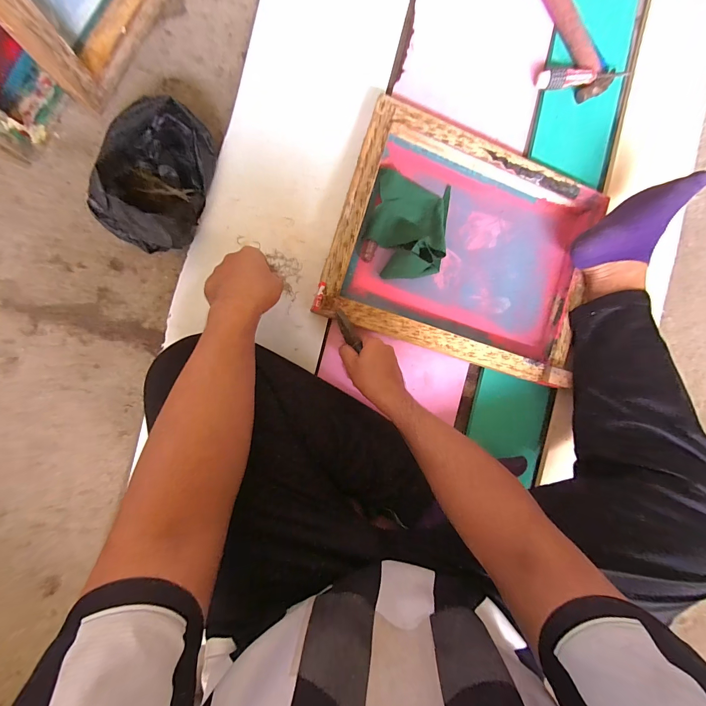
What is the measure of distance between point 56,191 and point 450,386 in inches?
27.52

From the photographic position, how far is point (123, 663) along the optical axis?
196 mm

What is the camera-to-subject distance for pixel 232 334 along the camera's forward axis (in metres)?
0.354

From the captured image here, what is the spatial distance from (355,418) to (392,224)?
32.3cm

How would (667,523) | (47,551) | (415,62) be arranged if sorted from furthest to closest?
(415,62) > (47,551) > (667,523)

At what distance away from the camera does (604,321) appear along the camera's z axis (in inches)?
20.89

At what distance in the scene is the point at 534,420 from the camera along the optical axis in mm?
635

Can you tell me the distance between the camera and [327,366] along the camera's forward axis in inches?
21.92

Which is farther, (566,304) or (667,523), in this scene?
(566,304)

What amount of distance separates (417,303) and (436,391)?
0.161 metres

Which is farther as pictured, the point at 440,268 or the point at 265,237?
the point at 440,268

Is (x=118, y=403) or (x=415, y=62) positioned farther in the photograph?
(x=415, y=62)

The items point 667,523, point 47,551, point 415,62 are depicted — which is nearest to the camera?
point 667,523

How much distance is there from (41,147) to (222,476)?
552 millimetres

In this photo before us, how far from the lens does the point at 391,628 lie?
0.324 meters

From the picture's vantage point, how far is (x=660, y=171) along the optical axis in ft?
2.342

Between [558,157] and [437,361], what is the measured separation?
466 millimetres

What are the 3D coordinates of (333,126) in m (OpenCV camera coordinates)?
(-0.033, -0.377, 0.546)

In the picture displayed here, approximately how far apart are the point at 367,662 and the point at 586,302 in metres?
0.607

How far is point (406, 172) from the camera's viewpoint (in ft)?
1.882

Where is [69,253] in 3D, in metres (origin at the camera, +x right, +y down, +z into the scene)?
(-0.423, -0.149, 0.489)

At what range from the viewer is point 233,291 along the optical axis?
14.90 inches

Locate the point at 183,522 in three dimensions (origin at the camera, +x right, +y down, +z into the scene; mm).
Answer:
(-142, 142, 274)
